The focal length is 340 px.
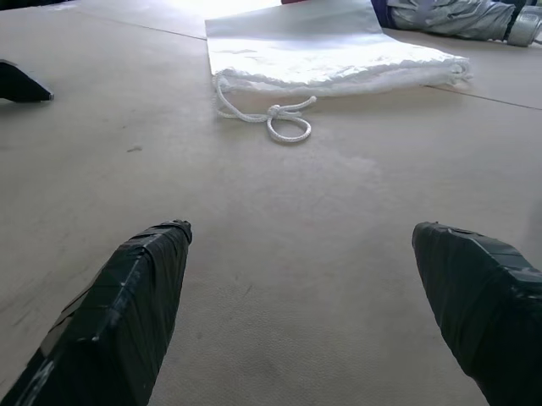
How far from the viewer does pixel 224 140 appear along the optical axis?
0.768 feet

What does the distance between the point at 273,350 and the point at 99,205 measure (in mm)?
127

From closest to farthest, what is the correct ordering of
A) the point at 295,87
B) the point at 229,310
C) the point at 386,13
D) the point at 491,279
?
the point at 491,279 < the point at 229,310 < the point at 295,87 < the point at 386,13

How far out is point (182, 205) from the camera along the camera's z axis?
0.600 feet

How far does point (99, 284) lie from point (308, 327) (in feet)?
0.272

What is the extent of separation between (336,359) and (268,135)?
0.159m

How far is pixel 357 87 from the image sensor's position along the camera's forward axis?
26.1 cm

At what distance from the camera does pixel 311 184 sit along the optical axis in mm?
192

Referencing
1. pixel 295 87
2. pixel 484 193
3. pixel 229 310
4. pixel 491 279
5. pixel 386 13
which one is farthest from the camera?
pixel 386 13

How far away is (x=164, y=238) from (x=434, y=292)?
7.2cm

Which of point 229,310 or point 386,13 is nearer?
point 229,310

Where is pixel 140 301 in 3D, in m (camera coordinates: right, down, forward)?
(-0.024, 0.019, 0.064)

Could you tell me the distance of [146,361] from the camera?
0.067m

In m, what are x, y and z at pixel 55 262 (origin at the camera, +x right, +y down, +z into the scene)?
(-0.095, 0.028, 0.152)

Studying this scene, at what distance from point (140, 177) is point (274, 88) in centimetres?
12.7

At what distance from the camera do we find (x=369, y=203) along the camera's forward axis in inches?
6.92

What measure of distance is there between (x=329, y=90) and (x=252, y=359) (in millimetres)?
207

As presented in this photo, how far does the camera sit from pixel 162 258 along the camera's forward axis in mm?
78

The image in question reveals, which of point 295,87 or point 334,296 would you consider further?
point 295,87

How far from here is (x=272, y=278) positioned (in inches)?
5.57

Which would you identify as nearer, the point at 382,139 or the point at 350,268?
the point at 350,268

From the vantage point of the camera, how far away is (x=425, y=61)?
0.892 ft

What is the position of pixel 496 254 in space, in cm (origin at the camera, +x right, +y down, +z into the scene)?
(4.8, 1.1, 6.9)
